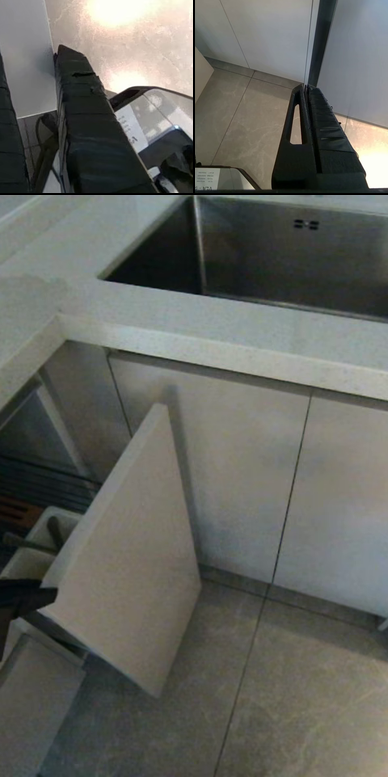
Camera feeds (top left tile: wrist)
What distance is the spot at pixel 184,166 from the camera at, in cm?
88.9 centimeters.
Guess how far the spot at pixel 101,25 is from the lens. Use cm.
97.8 centimeters.
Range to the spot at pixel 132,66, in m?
1.030 meters.
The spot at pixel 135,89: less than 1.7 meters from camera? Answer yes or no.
Yes.
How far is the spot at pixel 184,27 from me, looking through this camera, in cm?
108.8 centimeters.
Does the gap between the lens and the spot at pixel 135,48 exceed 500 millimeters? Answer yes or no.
Yes.
